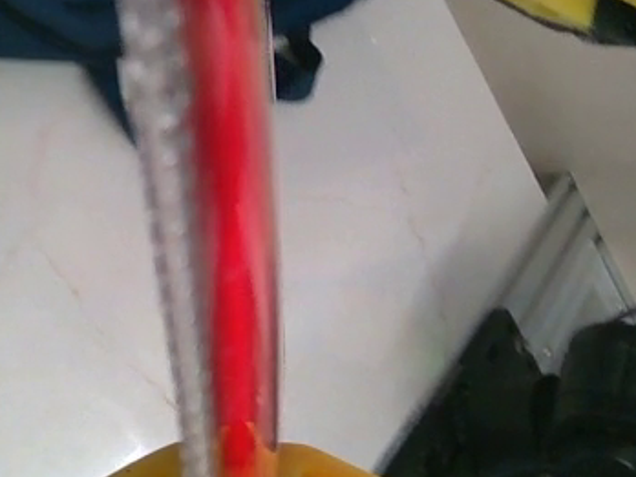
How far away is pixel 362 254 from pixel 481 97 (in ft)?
0.76

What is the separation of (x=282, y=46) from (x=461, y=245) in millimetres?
216

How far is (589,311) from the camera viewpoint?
0.68 m

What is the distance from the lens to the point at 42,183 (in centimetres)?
31.7

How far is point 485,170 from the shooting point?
60.4cm

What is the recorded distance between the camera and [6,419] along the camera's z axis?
285 millimetres

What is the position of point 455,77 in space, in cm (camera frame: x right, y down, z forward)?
(11.2, -13.2, 60.3)

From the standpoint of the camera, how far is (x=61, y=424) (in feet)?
0.99

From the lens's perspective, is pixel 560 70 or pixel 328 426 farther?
pixel 560 70

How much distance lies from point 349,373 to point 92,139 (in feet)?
0.68

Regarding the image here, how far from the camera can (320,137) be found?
46.5cm

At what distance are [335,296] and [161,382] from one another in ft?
0.45

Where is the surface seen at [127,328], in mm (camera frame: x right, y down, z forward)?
(-91, 43, 334)

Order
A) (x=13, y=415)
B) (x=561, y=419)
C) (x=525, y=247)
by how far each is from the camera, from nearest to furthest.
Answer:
(x=13, y=415) → (x=561, y=419) → (x=525, y=247)

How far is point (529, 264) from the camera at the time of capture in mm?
623

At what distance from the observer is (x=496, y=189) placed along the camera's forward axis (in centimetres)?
61.0

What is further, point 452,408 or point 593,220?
point 593,220

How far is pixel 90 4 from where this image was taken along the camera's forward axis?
0.29m

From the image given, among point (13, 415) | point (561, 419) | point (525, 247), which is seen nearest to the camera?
point (13, 415)

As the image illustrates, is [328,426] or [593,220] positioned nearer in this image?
[328,426]

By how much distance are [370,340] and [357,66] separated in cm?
19.1

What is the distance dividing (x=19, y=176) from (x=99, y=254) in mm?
52

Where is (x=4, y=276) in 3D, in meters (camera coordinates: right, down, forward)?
(-0.135, 0.017, 0.296)
